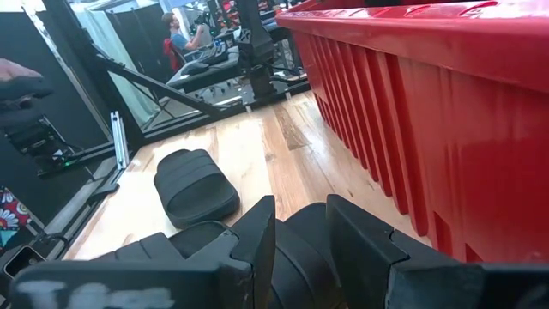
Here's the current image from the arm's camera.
left/right + up/down from the gripper axis to the red bin seen at [427, 72]
=> Right 6.5 centimeters / up 4.6 centimeters.
In gripper-forward terms, how far away is the red bin seen at [427, 72] from the tips?
=> Approximately 4.8 centimeters.
